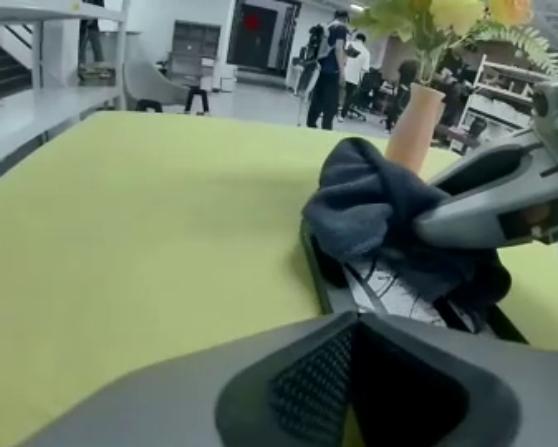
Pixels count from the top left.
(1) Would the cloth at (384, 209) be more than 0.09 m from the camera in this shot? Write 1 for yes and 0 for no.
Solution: 1
